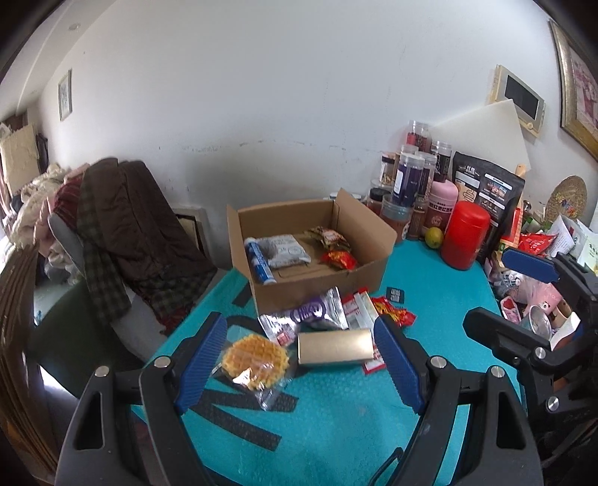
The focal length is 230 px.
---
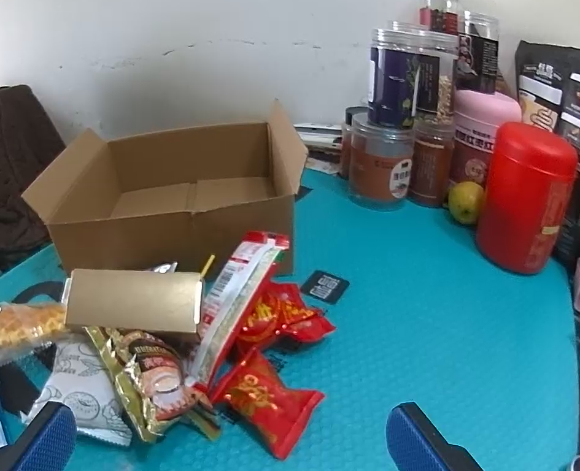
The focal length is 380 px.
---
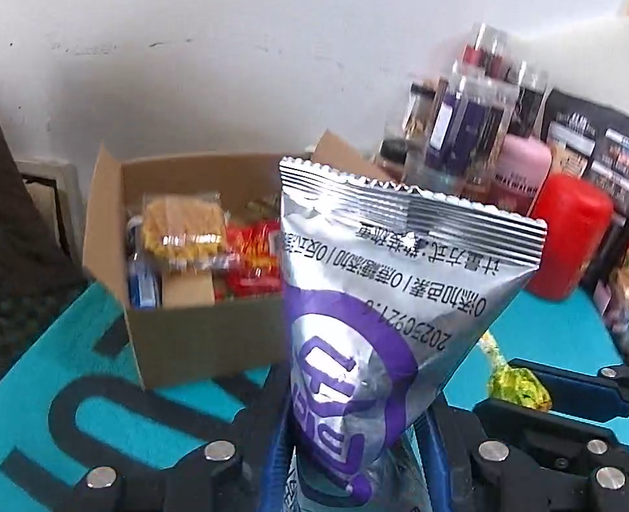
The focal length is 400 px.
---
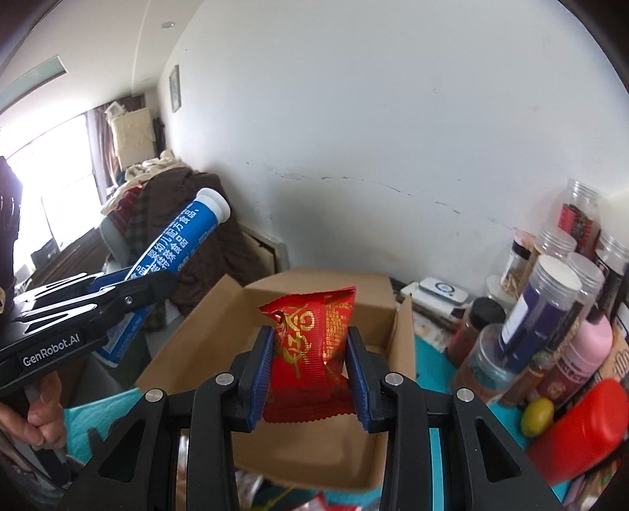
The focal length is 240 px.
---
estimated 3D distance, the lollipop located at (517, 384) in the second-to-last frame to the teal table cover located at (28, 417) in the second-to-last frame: 31.4 cm
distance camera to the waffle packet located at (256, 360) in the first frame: 26.7 cm
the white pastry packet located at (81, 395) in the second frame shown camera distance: 20.5 cm
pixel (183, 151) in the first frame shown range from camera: 77.7 cm
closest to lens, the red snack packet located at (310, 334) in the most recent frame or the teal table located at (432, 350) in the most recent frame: The red snack packet
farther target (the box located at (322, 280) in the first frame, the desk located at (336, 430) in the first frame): The box
